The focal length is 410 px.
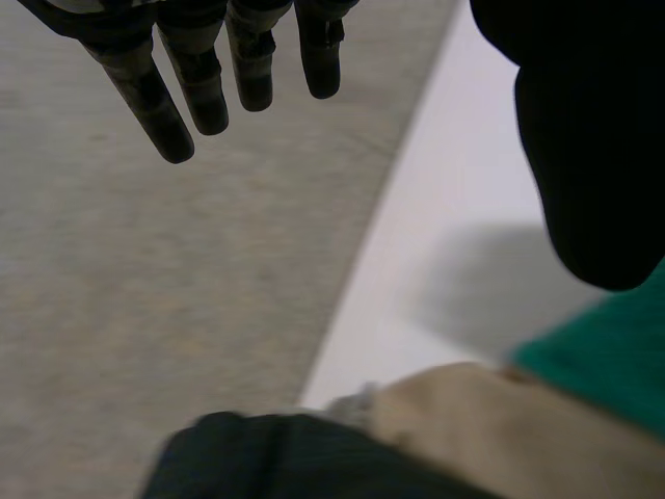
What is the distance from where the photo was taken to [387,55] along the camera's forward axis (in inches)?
21.05

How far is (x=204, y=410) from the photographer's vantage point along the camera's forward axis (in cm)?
47.1

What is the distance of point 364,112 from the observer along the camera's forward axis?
0.529 meters

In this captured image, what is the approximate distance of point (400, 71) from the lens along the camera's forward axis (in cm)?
54.0

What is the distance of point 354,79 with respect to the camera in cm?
52.3

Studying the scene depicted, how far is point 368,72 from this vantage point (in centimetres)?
52.8

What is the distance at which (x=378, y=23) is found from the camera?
0.528 metres
